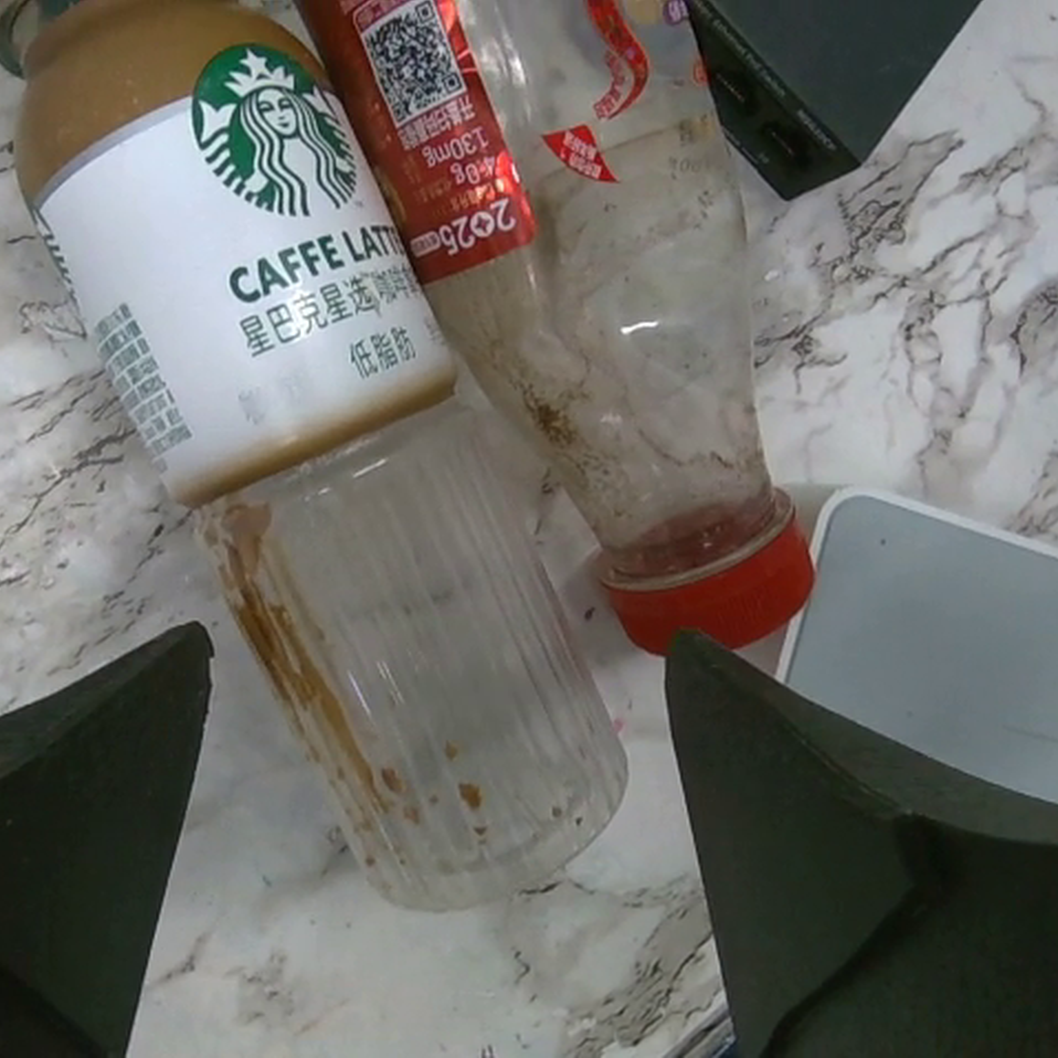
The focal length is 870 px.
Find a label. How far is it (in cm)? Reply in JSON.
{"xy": [226, 246], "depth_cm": 11.7}
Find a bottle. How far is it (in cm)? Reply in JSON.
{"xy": [195, 180], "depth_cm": 11.5}
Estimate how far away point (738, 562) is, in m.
0.16
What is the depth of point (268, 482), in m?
0.12
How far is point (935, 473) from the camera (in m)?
0.21
